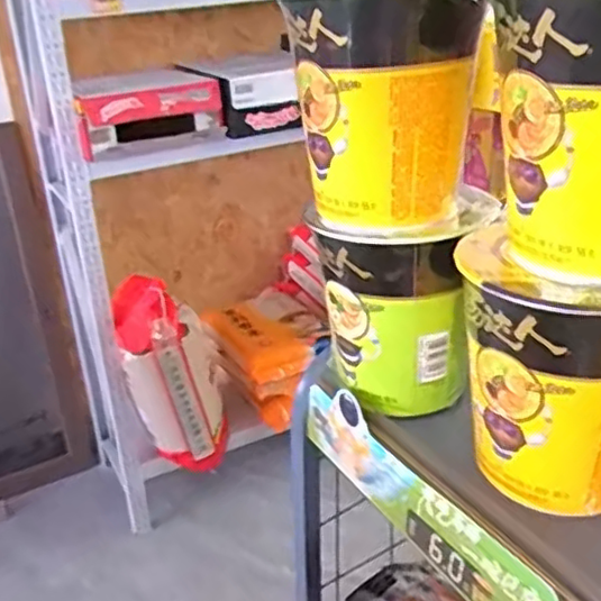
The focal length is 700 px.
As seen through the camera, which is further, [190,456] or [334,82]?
[190,456]

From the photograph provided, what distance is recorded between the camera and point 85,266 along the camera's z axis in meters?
1.708

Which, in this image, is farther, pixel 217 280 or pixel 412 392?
pixel 217 280

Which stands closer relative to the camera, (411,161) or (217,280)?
(411,161)

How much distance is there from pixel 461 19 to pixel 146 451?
5.813 ft

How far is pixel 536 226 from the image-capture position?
30.2cm

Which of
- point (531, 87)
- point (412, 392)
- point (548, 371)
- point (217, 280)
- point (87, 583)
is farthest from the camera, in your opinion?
point (217, 280)

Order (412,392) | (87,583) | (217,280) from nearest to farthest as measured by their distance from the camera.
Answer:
1. (412,392)
2. (87,583)
3. (217,280)

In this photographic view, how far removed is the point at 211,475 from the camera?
2087 millimetres

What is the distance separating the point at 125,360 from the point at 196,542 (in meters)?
0.597

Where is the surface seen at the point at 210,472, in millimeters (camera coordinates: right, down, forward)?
(-269, 512, 2090)

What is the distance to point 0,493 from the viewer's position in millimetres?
2113

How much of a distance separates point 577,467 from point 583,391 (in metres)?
0.043

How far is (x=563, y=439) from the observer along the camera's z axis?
1.040 ft

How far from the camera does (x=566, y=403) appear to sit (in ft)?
1.005

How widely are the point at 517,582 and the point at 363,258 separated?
16.6cm

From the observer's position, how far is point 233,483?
6.832 feet

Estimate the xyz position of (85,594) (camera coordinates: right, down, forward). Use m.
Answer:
(-0.554, 0.759, 1.798)

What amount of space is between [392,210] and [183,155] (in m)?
1.405

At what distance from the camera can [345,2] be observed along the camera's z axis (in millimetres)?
330

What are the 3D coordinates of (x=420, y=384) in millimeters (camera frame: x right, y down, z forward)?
(68, 48, 402)

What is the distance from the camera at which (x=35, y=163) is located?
199.2 centimetres

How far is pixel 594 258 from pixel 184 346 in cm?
154.2
